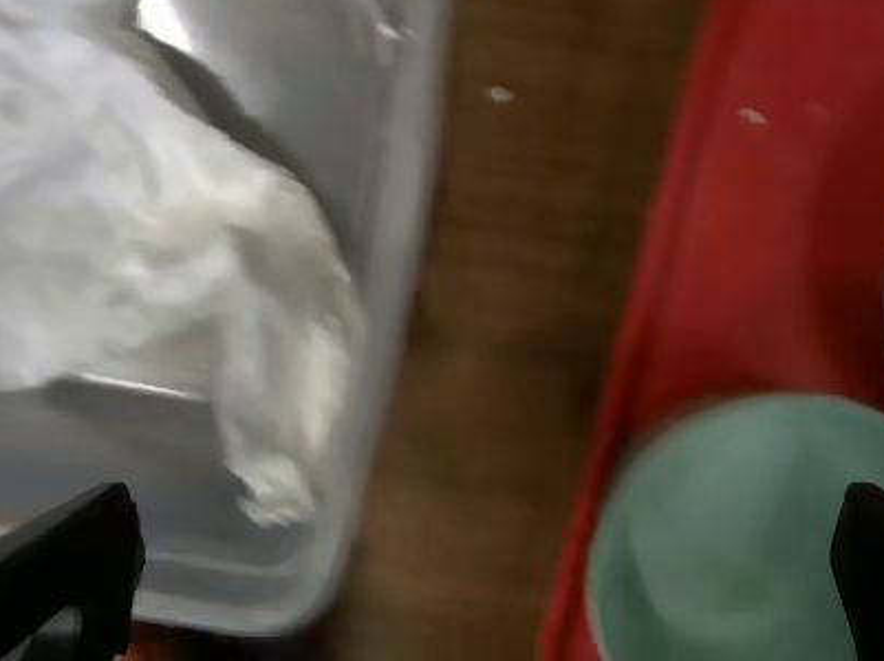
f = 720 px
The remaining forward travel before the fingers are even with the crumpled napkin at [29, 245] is 13.6 cm.
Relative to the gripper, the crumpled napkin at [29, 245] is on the left.
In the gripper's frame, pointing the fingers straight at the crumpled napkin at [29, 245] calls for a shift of 14.8 cm left and 2.2 cm down.
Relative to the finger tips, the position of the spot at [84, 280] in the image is higher.
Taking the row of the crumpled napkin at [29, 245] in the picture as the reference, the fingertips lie below it.
